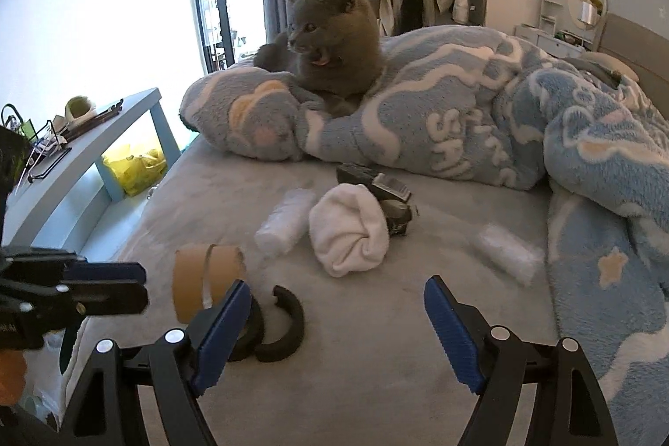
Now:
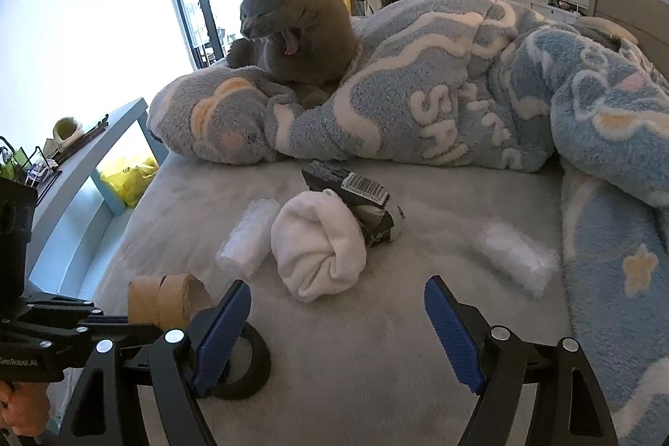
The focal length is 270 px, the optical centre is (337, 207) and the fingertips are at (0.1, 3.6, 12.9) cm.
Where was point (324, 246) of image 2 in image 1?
[359, 228]
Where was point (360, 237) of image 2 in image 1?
[385, 225]
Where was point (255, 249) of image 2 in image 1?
[294, 228]
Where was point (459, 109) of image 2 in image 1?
[466, 131]
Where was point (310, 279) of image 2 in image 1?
[343, 257]
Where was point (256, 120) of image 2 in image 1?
[289, 121]
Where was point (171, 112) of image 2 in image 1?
[210, 103]
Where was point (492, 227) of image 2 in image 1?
[490, 228]
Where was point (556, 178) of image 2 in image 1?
[545, 197]
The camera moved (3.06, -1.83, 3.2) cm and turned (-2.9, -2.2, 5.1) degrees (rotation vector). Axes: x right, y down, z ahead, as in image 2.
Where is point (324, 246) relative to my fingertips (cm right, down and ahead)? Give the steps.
In image 1: (359, 228)
Lens distortion: small
Corrected for the turn = (359, 228) rotated by (2.9, 2.2, -5.1) degrees = (371, 212)
Parallax in x = 371 − 324 = 47 px
Pixels from centre = 371 − 337 = 34 px
Depth = (focal length × move right − pixels from centre × move ahead) ÷ parallax = (270 × 3.06 − 34 × 3.2) ÷ 47 = (826.2 − 108.8) ÷ 47 = 717.4 ÷ 47 = 15.3 cm
Right of the camera = (x − centre x) × depth ÷ focal length = (324 − 337) × 15.3 ÷ 270 = -0.7 cm
Down from the camera = (y − centre y) × depth ÷ focal length = (246 − 207) × 15.3 ÷ 270 = 2.2 cm
From the fingertips = (right, down, depth) − fingertips = (-0.7, 2.2, 15.3) − (0.1, 3.6, 12.9) = (-0.8, -1.4, 2.4) cm
Is that point where the fingertips would close? no
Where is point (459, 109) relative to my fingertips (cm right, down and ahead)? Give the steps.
In image 1: (466, 131)
Lens distortion: too large to triangulate
Depth ≈ 23.5 cm
Right of the camera ≈ 12.1 cm
Down from the camera ≈ -9.7 cm
From the fingertips = (right, down, depth) − fingertips = (12.1, -9.7, 23.5) − (0.1, 3.6, 12.9) = (12.0, -13.3, 10.6) cm
Is that point where the fingertips would close? no
